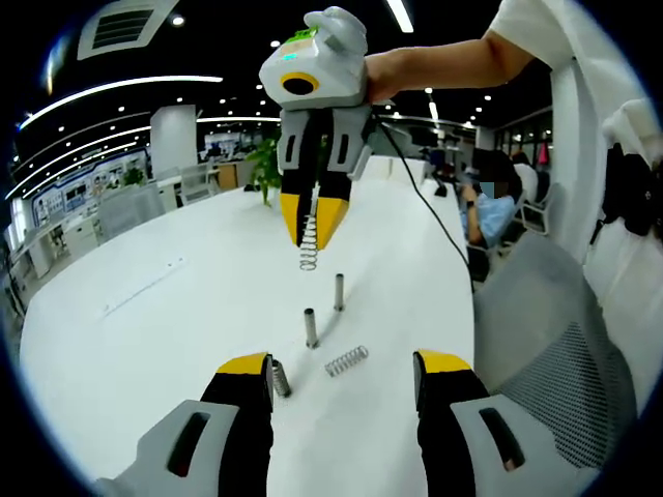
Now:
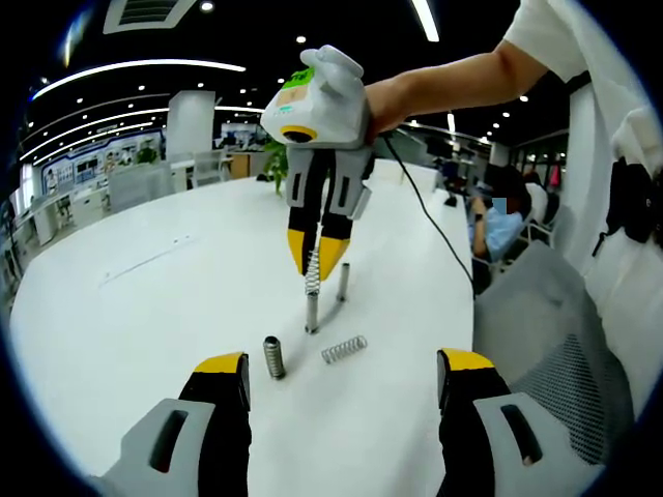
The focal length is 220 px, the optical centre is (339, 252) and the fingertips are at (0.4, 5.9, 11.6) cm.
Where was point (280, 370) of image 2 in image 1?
[285, 388]
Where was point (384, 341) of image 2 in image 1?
[386, 347]
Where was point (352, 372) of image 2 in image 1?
[356, 382]
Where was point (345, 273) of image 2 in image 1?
[340, 285]
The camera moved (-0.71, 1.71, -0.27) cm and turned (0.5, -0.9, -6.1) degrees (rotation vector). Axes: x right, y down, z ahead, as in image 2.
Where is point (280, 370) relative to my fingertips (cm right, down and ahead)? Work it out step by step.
In image 1: (285, 388)
Lens distortion: too large to triangulate
Depth by eye ~ 19.2 cm
Right of the camera ~ -5.9 cm
Down from the camera ~ 11.8 cm
From the fingertips = (right, down, depth) - fingertips = (-5.9, 11.8, 19.2) - (0.4, 5.9, 11.6) = (-6.3, 5.9, 7.6) cm
Between the fingers? no
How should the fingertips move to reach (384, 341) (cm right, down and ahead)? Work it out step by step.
In image 1: (386, 347)
Lens distortion: too large to triangulate
Depth by eye ~ 26.0 cm
Right of the camera ~ 5.8 cm
Down from the camera ~ 11.3 cm
From the fingertips = (right, down, depth) - fingertips = (5.8, 11.3, 26.0) - (0.4, 5.9, 11.6) = (5.4, 5.4, 14.4) cm
Between the fingers? no
